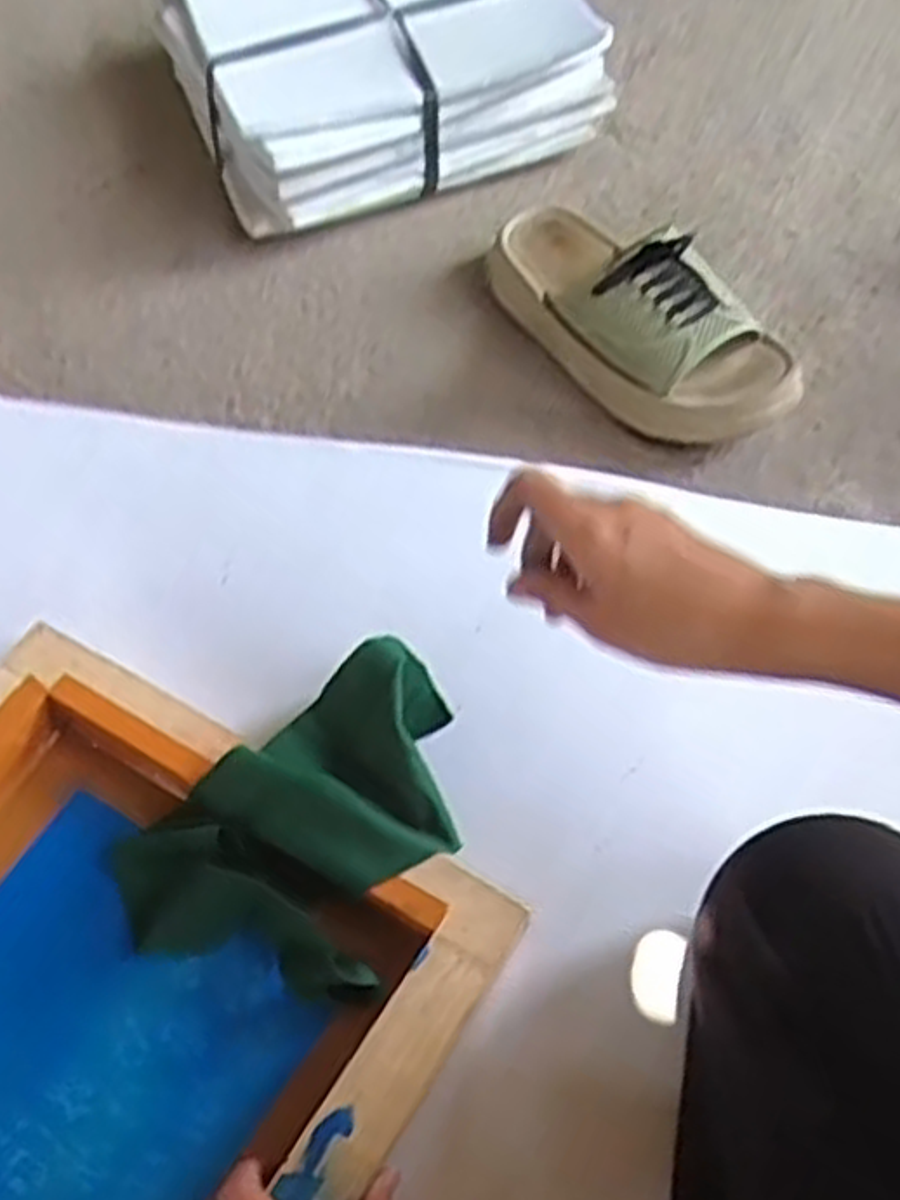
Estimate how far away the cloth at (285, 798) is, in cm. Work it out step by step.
Opposite edges: (135, 950), (442, 696)
Real size ≈ 20.4 cm
Size in pixels = √((442 - 135)² + (950 - 696)²) = 398 px
Focal length ≈ 1140 px
Depth = focal length × real size / size in pixels = 1140 × 20.4 / 398 = 58.4 cm
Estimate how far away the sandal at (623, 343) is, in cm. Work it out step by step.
Opposite edges: (534, 210), (756, 432)
Real size ≈ 20.8 cm
Size in pixels = √((756 - 534)² + (432 - 210)²) = 314 px
Depth = focal length × real size / size in pixels = 1140 × 20.8 / 314 = 75.5 cm
